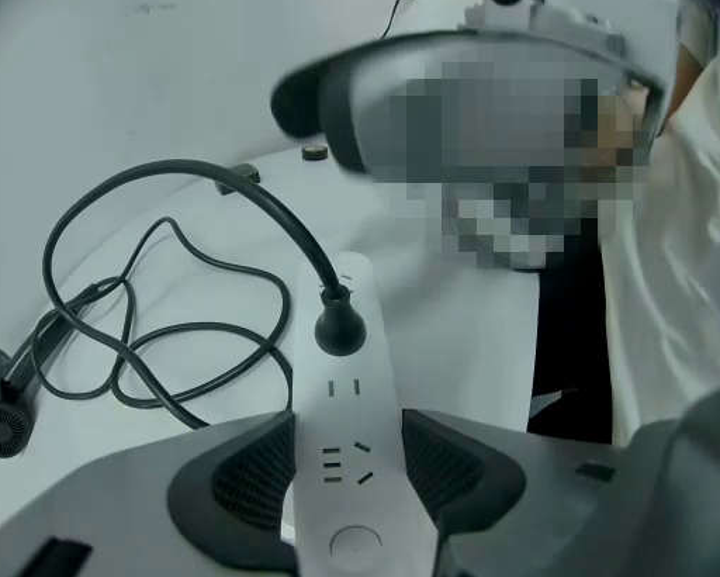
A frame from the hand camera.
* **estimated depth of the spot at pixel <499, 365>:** 14 cm.
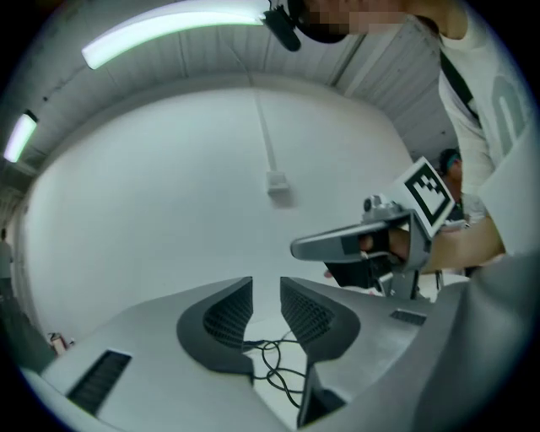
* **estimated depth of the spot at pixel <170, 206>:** 45 cm.
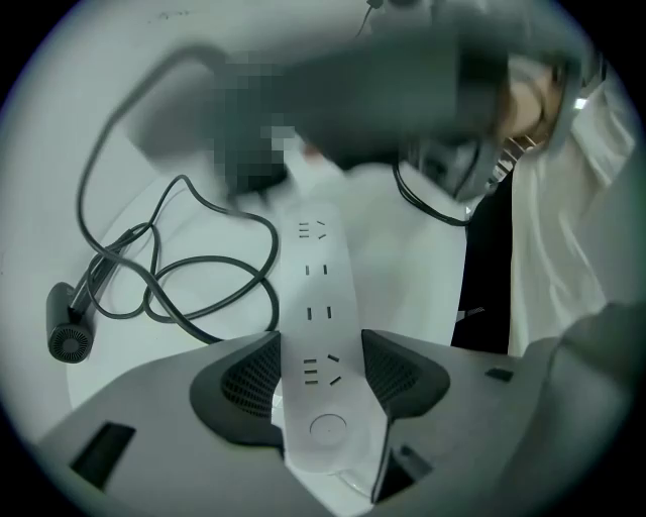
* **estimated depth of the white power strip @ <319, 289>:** 10 cm.
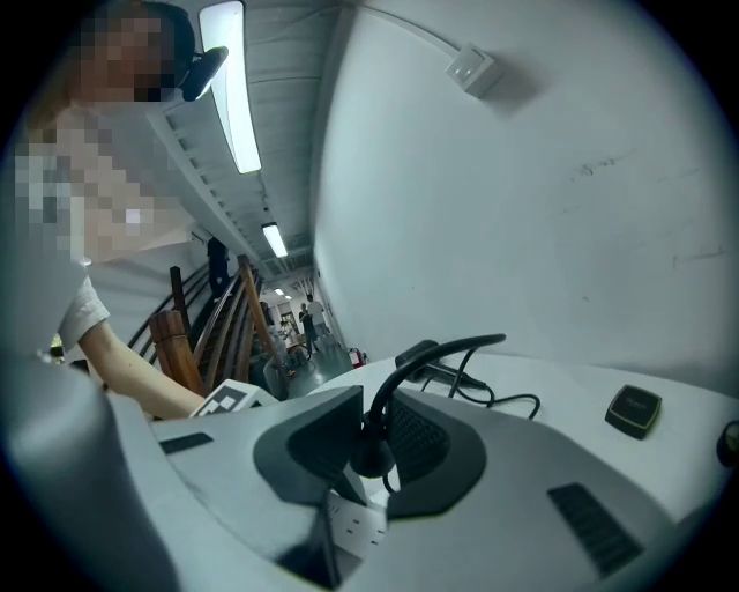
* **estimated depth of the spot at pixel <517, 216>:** 25 cm.
